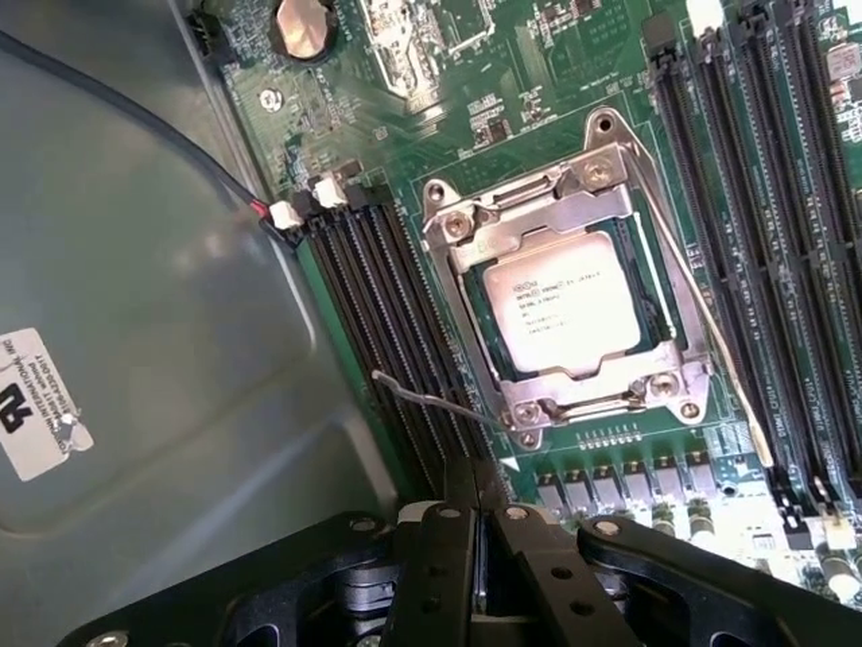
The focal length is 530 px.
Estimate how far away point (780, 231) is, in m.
0.147
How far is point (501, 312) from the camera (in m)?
0.178
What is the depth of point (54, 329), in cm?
12.3
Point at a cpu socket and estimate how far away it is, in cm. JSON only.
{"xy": [573, 306], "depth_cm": 17.0}
